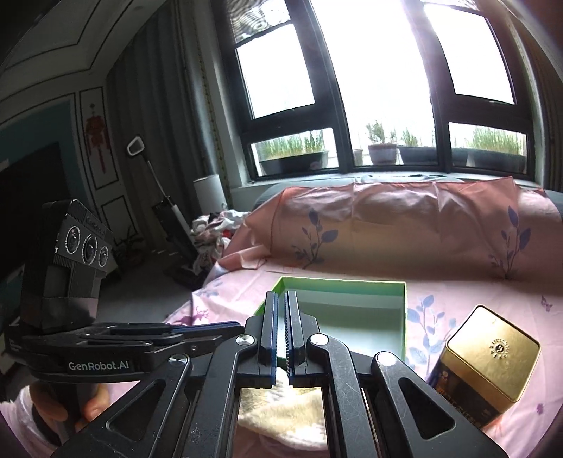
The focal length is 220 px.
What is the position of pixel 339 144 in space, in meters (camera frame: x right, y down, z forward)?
(0.339, -0.544, 1.103)

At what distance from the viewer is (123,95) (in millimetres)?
1430

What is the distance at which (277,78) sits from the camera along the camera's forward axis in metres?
1.066

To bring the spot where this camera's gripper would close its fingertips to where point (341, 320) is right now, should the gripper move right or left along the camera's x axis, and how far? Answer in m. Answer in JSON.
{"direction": "right", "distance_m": 0.125}

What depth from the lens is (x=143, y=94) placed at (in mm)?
1296

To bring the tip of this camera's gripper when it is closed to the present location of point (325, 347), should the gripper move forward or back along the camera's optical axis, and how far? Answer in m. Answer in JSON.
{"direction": "back", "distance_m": 0.051}

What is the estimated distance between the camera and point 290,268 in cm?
63.4

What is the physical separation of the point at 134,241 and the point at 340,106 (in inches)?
90.14

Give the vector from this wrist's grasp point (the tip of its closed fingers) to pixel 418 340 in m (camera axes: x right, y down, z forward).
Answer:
(0.254, 0.144, 0.178)

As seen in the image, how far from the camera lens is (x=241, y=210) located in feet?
4.718

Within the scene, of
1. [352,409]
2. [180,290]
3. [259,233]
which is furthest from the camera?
[180,290]

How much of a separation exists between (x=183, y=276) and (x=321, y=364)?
61.30 inches

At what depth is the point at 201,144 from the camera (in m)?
1.222

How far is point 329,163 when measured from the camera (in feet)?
4.081

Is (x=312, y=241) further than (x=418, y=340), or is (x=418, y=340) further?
(x=312, y=241)

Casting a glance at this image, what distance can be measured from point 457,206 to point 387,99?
85.5 centimetres

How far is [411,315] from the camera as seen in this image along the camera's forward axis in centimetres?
36.3

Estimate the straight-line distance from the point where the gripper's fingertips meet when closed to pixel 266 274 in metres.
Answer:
0.498

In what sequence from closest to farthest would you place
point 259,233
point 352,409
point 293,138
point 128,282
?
point 352,409 < point 259,233 < point 293,138 < point 128,282

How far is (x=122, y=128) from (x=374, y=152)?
237.9cm

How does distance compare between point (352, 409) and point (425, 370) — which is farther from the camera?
point (425, 370)

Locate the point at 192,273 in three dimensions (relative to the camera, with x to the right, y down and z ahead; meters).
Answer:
(-0.600, 0.223, 1.399)

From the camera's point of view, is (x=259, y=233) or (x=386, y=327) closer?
(x=386, y=327)

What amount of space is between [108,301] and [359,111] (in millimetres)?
2348

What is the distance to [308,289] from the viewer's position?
1.529 feet

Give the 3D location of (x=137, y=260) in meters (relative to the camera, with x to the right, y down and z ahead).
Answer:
(-1.505, 0.202, 1.940)
